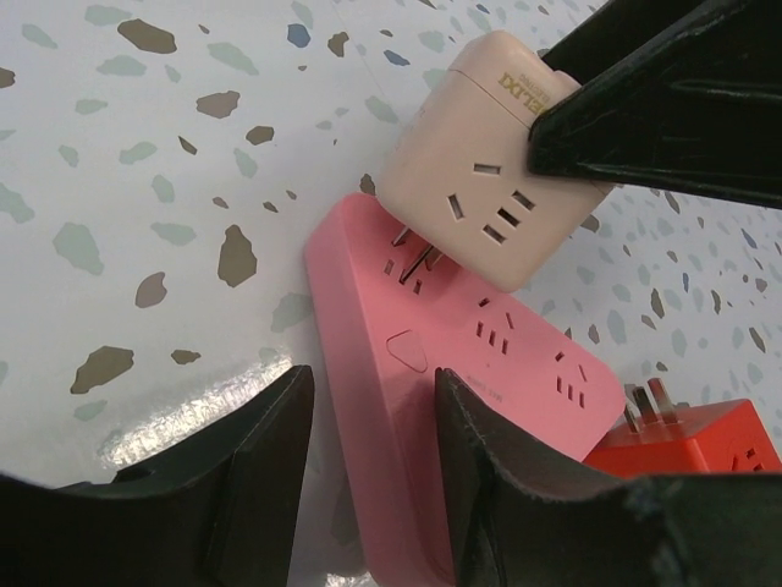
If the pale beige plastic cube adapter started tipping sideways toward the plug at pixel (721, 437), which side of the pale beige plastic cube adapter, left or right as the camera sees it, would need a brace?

right

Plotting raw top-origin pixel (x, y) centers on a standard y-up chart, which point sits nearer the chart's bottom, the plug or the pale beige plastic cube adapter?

the pale beige plastic cube adapter

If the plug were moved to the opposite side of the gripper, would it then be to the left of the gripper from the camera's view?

yes

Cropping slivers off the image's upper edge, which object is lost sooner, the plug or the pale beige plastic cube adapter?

the pale beige plastic cube adapter

